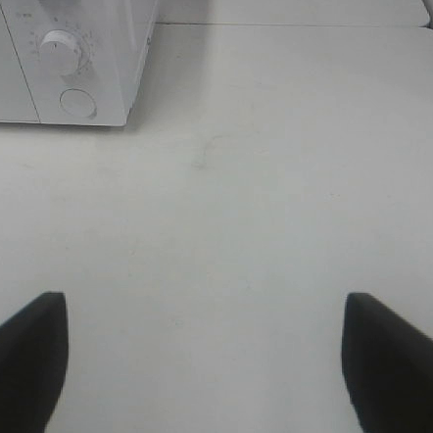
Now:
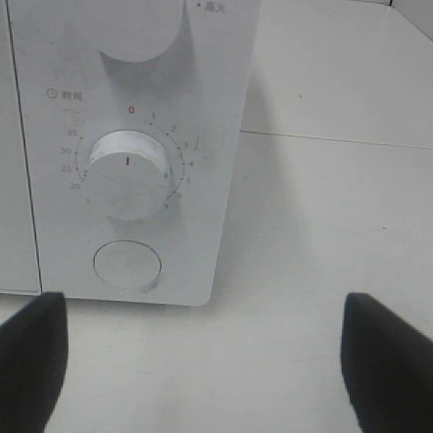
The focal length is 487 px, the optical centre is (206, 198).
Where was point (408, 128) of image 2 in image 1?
[317, 9]
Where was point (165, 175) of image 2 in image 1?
[74, 51]
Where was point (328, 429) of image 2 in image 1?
[179, 179]
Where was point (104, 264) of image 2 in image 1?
[65, 103]
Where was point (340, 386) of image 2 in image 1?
[193, 162]
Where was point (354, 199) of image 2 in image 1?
[248, 65]
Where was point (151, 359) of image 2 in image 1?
[96, 152]
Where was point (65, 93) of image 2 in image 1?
[24, 14]
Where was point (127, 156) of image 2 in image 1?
[54, 42]
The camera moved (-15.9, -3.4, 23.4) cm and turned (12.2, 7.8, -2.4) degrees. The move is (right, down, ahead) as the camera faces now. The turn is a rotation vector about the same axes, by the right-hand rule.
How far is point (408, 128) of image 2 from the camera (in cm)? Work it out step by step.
Same point in image 1: (317, 9)
Lens distortion: small
Without the rotation = (317, 9) rotated by (-12.2, -7.8, 2.4) degrees = (250, 127)
Parallax in x = 250 - 408 = -158 px
Pixels from centre = 250 - 206 = 44 px
Depth = (focal length * move right - pixels from centre * move ahead) / parallax = (487 * (-15.9) - 44 * 23.4) / (-158) = (-7743.3 - 1029.6) / (-158) = -8772.9 / (-158) = 55.5 cm
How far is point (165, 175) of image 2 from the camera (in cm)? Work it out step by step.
Same point in image 1: (74, 51)
Lens distortion: small
Without the rotation = (74, 51) rotated by (-12.2, -7.8, 2.4) degrees = (11, 148)
Parallax in x = 11 - 165 = -154 px
Pixels from centre = 11 - 206 = -195 px
Depth = (focal length * move right - pixels from centre * move ahead) / parallax = (487 * (-15.9) - (-195) * 23.4) / (-154) = (-7743.3 - (-4563)) / (-154) = -3180.3 / (-154) = 20.7 cm
